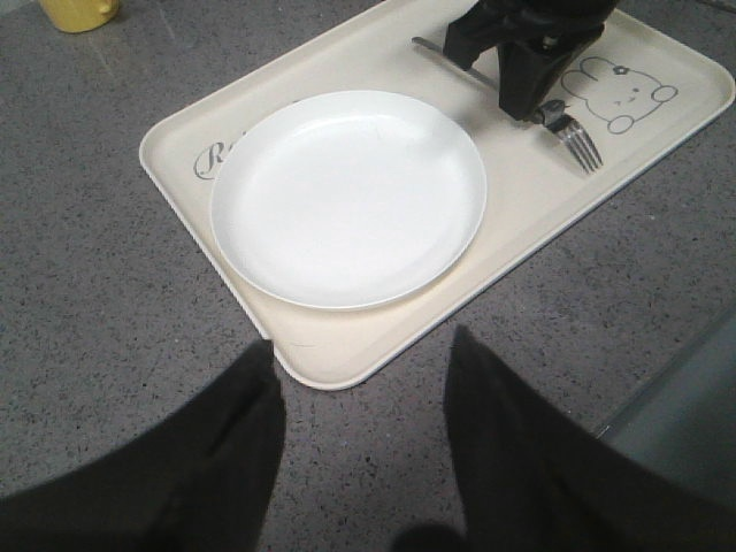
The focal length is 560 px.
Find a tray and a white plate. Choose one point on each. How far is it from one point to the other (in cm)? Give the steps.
Tray: pixel (668, 89), depth ≈ 41.6 cm
White plate: pixel (349, 198), depth ≈ 38.7 cm
Gap across the image ≈ 24.7 cm
Depth gap = 41.6 - 38.7 = 2.9 cm
Straight-line distance = √(gap across the image² + depth gap²) = √(24.7² + 2.9²) = 24.9 cm
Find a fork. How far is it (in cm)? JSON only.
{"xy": [550, 115], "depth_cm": 39.6}
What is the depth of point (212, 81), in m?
0.480
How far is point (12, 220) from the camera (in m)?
0.414
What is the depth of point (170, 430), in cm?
8.1
